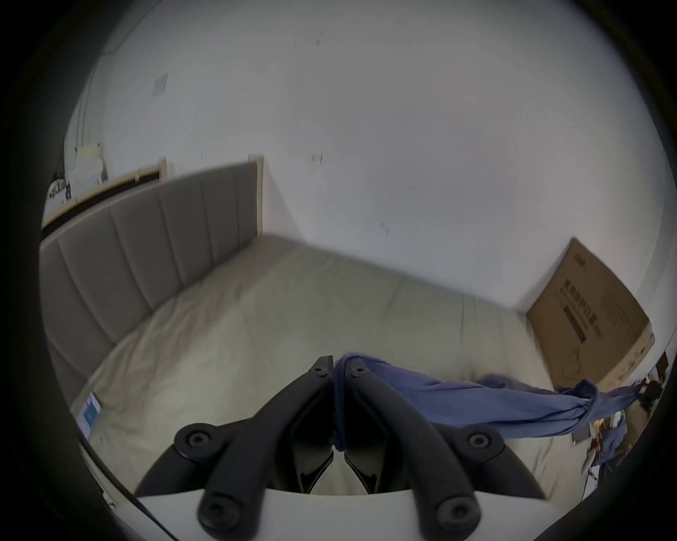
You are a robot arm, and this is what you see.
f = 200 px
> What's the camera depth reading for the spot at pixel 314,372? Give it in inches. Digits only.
3.5
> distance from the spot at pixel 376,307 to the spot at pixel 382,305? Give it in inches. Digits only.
1.0
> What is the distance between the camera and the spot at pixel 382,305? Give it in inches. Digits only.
25.6
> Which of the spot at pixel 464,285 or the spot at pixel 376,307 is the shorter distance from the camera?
spot at pixel 376,307
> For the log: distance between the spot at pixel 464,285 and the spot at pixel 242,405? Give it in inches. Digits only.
36.8
